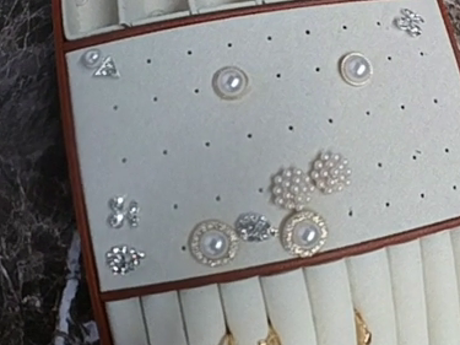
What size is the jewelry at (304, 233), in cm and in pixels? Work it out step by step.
Real span ≈ 1.6 cm
Endpoints: (304, 210), (304, 257)
Span in the image = 257 - 210 = 47 px
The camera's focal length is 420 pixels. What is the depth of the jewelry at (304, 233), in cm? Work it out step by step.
Distance = focal length × real span / span in the image = 420 × 1.6 / 47 = 14.3 cm
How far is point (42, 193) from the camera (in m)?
0.17
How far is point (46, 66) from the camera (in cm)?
17.0
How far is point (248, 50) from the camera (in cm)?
14.3
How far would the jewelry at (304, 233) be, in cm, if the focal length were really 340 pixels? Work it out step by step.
Distance = focal length × real span / span in the image = 340 × 1.6 / 47 = 11.6 cm
